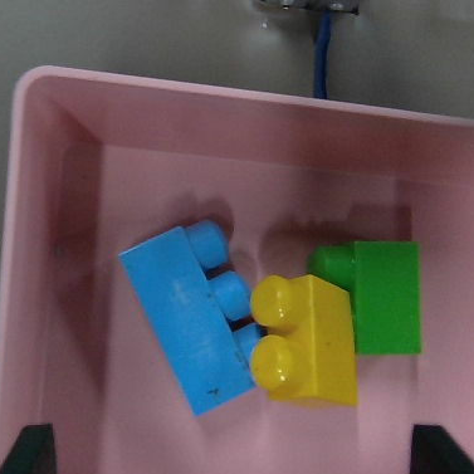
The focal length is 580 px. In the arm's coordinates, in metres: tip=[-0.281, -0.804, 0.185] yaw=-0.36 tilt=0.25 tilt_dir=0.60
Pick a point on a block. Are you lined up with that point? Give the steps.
Block: pixel (380, 277)
Going straight down, the gripper lands at: (177, 358)
Offset right in the image ≈ 0.115 m
Offset up in the image ≈ 0.041 m
Image right, in the arm's axes = (cos(yaw), sin(yaw)) = (cos(-0.36), sin(-0.36)) = (0.936, -0.352)
Image up, in the arm's axes = (-sin(yaw), cos(yaw)) = (0.352, 0.936)
Move = offset right · image right + offset up · image up = 0.115 · (0.936, -0.352) + 0.041 · (0.352, 0.936) = (0.122, -0.002) m
Target = tip + move = (-0.281, -0.804) + (0.122, -0.002) = (-0.159, -0.806) m
Distance to move = √(0.122² + (-0.002)²) = 0.122 m
Lined up (within 0.02 m)? 0.122 ≥ 0.02, so no
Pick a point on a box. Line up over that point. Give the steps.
Box: pixel (122, 159)
Going straight down, the gripper lands at: (177, 358)
Offset right in the image ≈ -0.027 m
Offset up in the image ≈ 0.113 m
Image right, in the arm's axes = (cos(yaw), sin(yaw)) = (cos(-0.36), sin(-0.36)) = (0.936, -0.352)
Image up, in the arm's axes = (-sin(yaw), cos(yaw)) = (0.352, 0.936)
Move = offset right · image right + offset up · image up = -0.027 · (0.936, -0.352) + 0.113 · (0.352, 0.936) = (0.015, 0.115) m
Target = tip + move = (-0.281, -0.804) + (0.015, 0.115) = (-0.266, -0.689) m
Distance to move = √(0.015² + 0.115²) = 0.116 m
Already lined up (within 0.02 m)? 0.116 ≥ 0.02, so no
